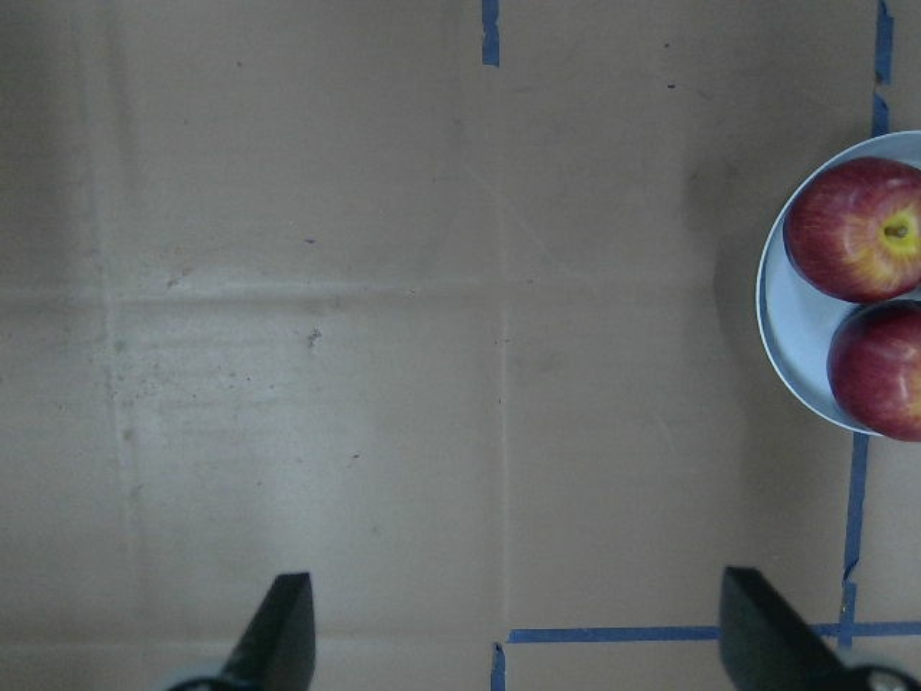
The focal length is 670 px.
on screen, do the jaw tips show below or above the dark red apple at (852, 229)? below
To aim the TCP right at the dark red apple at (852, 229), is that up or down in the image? up
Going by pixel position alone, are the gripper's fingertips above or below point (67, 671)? above
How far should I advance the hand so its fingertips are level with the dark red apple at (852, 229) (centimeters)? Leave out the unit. 19.4
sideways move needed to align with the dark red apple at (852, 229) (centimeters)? right by 18.6
